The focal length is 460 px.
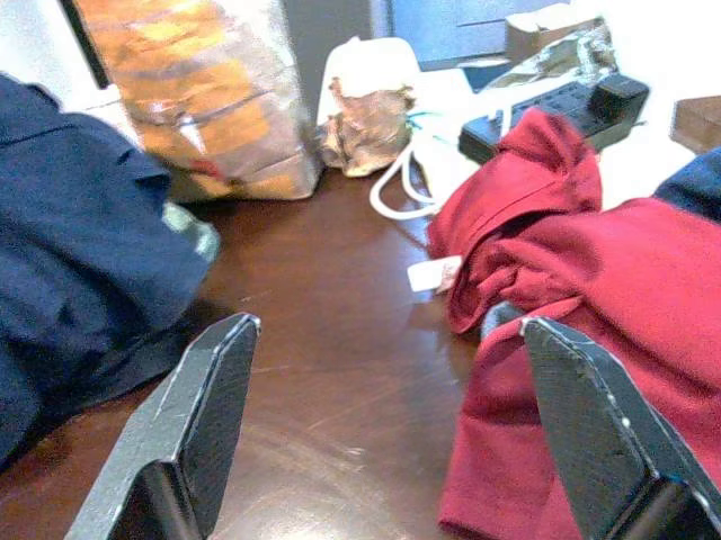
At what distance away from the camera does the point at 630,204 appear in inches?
10.90

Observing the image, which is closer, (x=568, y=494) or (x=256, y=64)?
(x=568, y=494)

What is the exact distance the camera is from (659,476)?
62 millimetres

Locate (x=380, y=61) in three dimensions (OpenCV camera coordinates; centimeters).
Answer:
(1.9, -24.3, 52.5)

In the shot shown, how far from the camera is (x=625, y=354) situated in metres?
0.222

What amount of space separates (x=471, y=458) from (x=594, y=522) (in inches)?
6.89

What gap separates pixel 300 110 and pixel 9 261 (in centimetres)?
34.3

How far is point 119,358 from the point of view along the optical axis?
335 millimetres

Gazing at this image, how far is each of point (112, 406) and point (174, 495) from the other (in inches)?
11.84

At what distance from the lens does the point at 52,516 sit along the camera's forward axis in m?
0.259

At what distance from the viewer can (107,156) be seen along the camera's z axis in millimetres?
365

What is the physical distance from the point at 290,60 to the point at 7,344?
1.308 feet

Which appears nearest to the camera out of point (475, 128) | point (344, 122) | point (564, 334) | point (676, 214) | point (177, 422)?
point (177, 422)

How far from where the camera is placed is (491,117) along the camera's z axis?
44.9 cm

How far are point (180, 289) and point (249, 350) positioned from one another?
258mm

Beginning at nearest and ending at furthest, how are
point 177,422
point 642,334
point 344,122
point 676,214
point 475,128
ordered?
point 177,422
point 642,334
point 676,214
point 475,128
point 344,122

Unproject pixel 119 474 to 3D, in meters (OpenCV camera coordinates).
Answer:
(-0.033, 0.028, 0.062)

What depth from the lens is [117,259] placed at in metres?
0.314

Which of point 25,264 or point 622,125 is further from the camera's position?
point 622,125

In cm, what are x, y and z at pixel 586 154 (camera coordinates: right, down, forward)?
(17.6, -9.2, 35.8)

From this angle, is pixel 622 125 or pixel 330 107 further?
pixel 330 107

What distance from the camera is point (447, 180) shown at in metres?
0.477
